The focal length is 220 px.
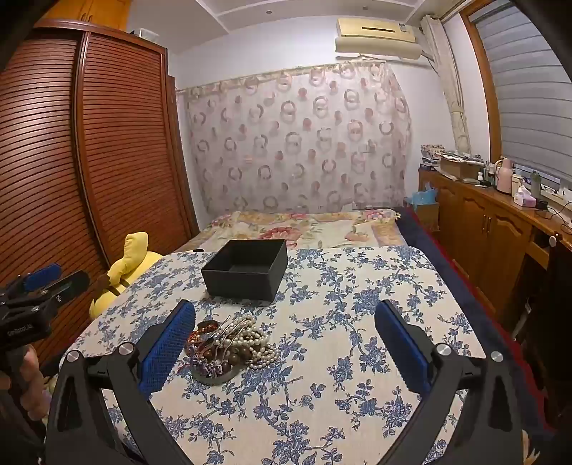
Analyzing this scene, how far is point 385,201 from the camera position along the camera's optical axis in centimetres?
208.6

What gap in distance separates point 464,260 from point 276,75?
232.1 centimetres

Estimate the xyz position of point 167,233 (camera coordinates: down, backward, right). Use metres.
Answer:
(-0.052, -1.223, -0.724)

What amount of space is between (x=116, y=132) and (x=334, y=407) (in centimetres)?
127.2

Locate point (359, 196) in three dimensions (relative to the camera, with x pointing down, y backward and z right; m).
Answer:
(-0.456, -2.135, 0.767)

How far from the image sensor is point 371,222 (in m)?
1.309

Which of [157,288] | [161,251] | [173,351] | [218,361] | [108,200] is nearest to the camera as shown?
[173,351]

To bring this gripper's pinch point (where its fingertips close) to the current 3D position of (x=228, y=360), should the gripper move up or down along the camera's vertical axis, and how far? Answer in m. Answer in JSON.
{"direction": "down", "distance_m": 0.106}

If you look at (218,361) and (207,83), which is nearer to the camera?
(218,361)

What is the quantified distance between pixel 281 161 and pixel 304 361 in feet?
6.856

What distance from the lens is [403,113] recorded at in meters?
1.679

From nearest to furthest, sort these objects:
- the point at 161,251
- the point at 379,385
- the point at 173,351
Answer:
the point at 173,351, the point at 379,385, the point at 161,251

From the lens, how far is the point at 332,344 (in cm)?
26.1

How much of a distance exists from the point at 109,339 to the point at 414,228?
141.7 centimetres

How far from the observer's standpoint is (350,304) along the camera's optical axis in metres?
0.327

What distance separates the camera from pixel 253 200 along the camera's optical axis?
2310 mm

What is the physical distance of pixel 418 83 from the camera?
4.962 ft

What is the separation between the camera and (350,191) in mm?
2134

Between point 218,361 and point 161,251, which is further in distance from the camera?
point 161,251

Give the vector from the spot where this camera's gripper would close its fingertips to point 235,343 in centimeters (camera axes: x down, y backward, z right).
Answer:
(9.1, -12.0, -6.3)

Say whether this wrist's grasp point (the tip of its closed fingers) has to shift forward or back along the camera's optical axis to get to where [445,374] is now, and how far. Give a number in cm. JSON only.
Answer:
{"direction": "back", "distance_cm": 8.2}

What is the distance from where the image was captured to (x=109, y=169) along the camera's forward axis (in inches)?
29.42

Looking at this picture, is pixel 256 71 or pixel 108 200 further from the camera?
pixel 256 71

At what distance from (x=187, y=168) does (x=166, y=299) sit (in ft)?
7.038

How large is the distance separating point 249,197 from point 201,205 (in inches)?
23.44

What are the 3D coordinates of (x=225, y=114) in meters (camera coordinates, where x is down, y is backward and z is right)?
(-1.308, -1.951, -0.618)

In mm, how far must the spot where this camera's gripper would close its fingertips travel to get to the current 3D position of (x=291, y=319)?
204
